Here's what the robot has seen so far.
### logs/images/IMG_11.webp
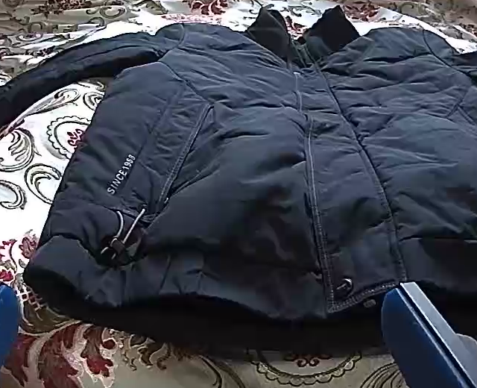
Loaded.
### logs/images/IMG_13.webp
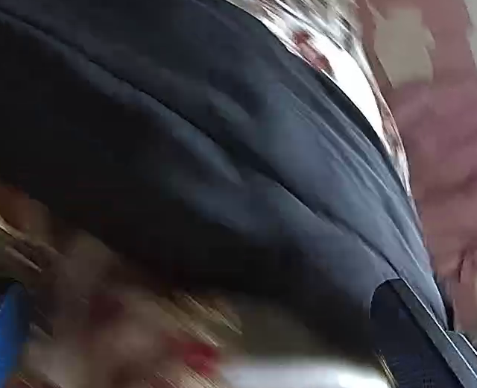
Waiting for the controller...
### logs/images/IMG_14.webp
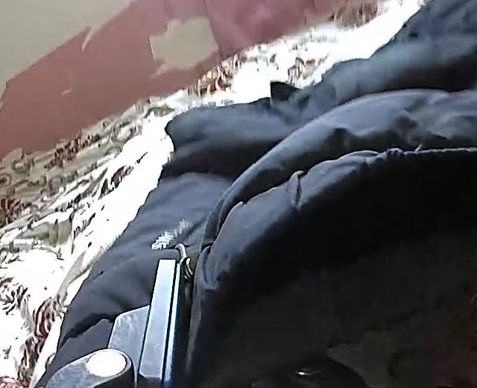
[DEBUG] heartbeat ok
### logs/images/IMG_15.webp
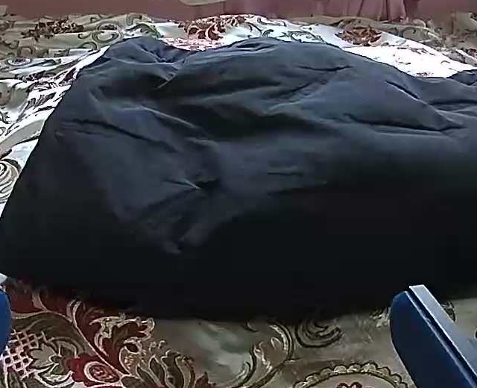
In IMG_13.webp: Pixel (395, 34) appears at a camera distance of 116.2 cm.
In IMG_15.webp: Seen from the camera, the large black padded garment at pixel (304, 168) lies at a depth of 29.1 cm.
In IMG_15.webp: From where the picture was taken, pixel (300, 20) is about 144.5 cm away.
